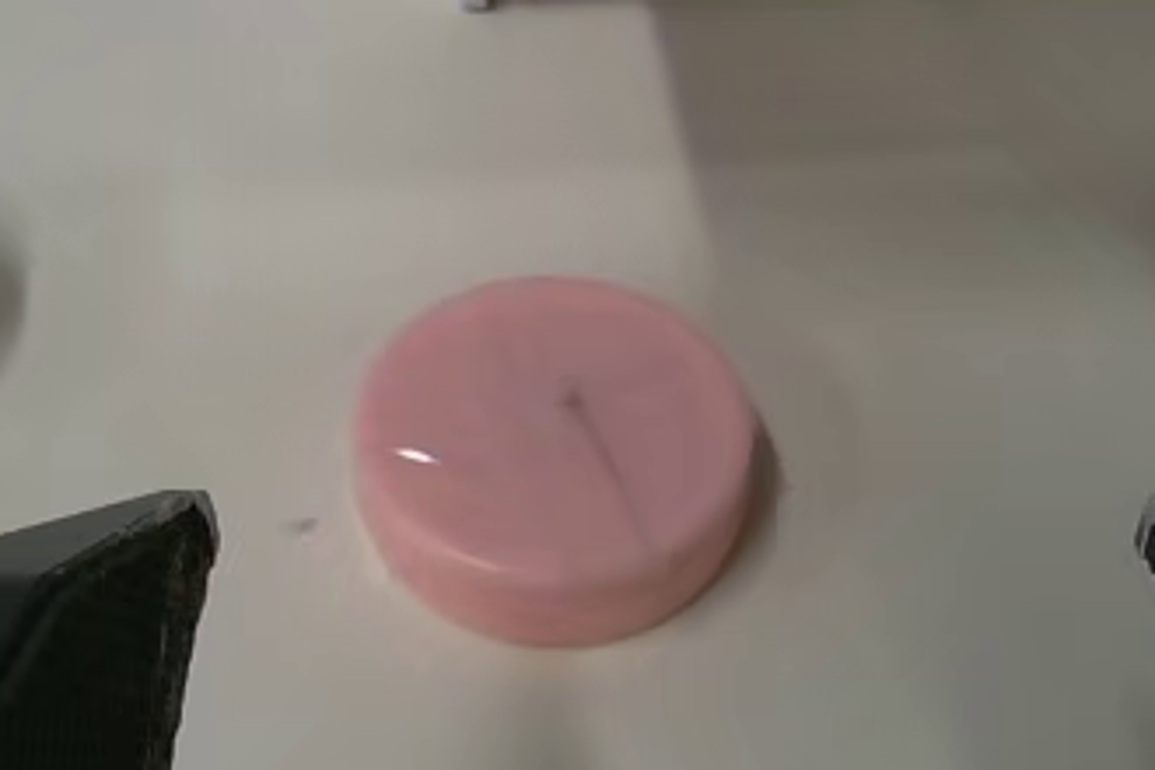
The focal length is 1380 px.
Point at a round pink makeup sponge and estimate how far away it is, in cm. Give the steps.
Position in the image: (558, 435)
Edge pixels: (353, 440), (747, 483)
Apparent size = √((747 - 353)² + (483 - 440)²) = 396 px
Physical size ≈ 5.3 cm
Distance = focal length × physical size / apparent size = 1380 × 5.3 / 396 = 18.5 cm
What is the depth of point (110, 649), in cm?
8.0
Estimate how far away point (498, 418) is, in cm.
18.9
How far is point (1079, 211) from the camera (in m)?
0.236
